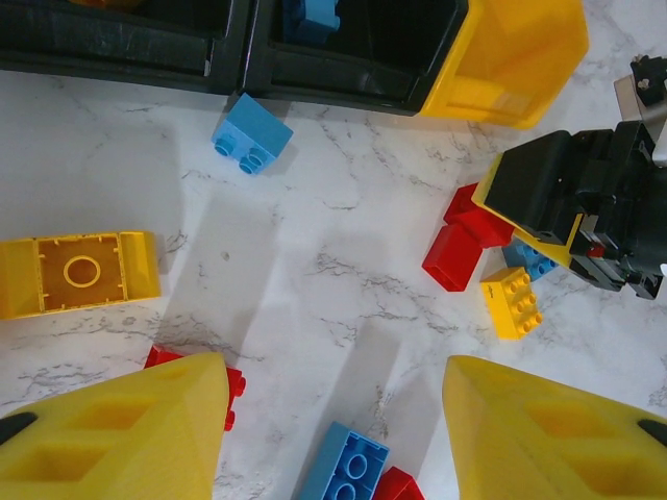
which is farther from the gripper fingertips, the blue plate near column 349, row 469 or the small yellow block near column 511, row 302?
small yellow block
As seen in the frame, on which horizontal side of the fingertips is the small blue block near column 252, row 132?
left
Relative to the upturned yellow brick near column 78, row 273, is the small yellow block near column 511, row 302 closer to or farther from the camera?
farther
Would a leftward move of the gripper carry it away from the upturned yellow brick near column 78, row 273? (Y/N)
N
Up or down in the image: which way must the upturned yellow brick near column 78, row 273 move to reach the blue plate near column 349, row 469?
down
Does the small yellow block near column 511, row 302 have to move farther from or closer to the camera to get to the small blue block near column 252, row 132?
closer
